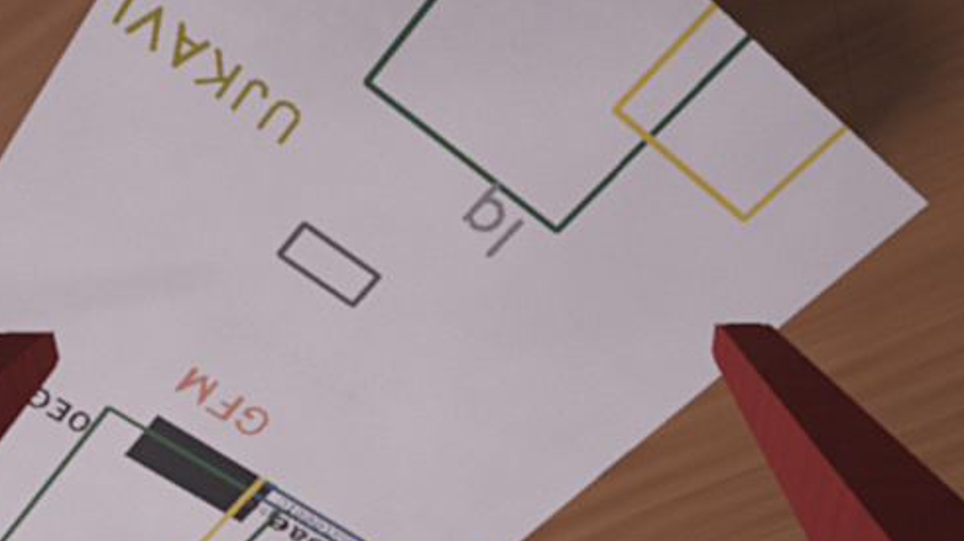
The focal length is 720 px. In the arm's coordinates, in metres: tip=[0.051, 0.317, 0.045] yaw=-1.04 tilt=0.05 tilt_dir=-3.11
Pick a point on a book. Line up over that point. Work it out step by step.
Book: at (366, 217)
Spot straight below the gripper: (409, 198)
Offset right in the image ~ -0.008 m
Offset up in the image ~ -0.004 m
Image right, in the arm's axes = (cos(yaw), sin(yaw)) = (cos(-1.04), sin(-1.04)) = (0.506, -0.862)
Image up, in the arm's axes = (-sin(yaw), cos(yaw)) = (0.862, 0.506)
Move = offset right * image right + offset up * image up = -0.008 * (0.506, -0.862) + (-0.004) * (0.862, 0.506) = (-0.007, 0.005) m
Target = tip + move = (0.051, 0.317) + (-0.007, 0.005) = (0.044, 0.322) m
Distance to move = sqrt((-0.007)**2 + 0.005**2) = 0.009 m
Lined up already (within 0.02 m)? 0.009 < 0.02, so yes
